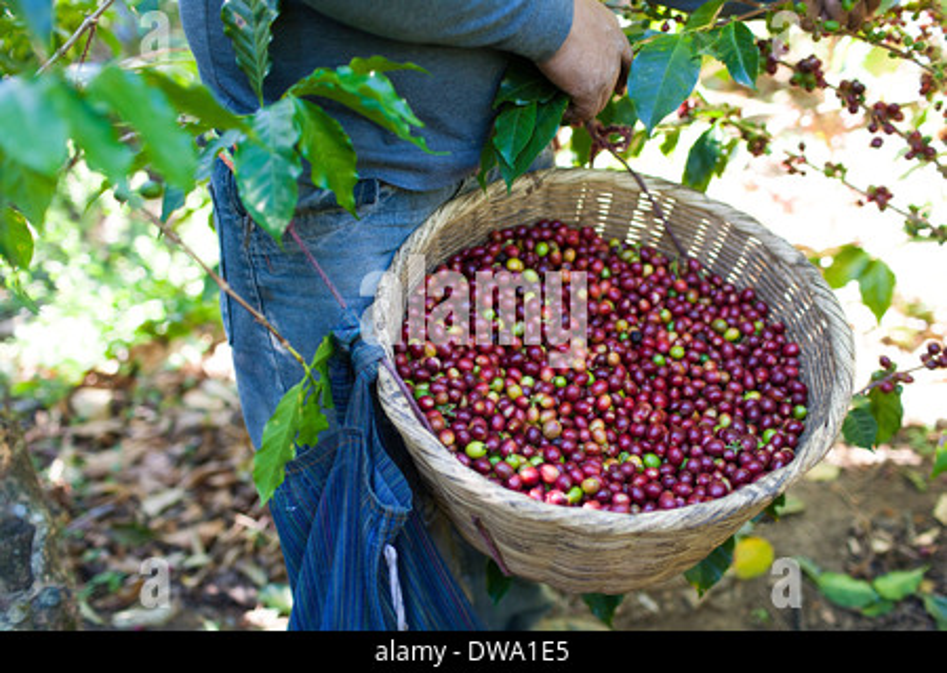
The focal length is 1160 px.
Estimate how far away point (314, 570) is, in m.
0.994
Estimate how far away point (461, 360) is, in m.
1.078
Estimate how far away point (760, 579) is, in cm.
140.1
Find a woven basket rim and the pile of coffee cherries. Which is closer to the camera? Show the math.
Woven basket rim: pixel (680, 514), depth ≈ 87.2 cm
Pile of coffee cherries: pixel (619, 390), depth ≈ 109.8 cm
Depths: 87.2 < 109.8
Answer: woven basket rim
